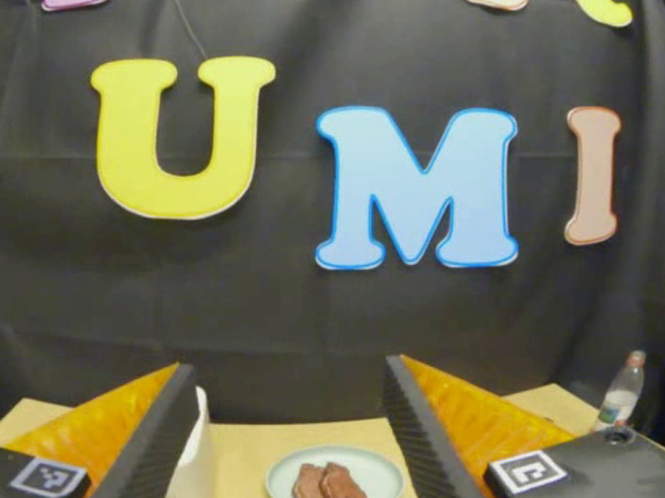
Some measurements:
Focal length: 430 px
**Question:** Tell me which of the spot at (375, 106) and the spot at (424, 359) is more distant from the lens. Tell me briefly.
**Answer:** The spot at (424, 359), I'd say.

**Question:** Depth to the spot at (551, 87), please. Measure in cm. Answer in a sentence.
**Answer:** It's about 70.6cm away.

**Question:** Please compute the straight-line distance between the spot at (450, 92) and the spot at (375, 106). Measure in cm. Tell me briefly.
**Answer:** 14.7cm

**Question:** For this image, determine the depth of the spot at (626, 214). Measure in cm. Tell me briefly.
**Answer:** 78.3cm.

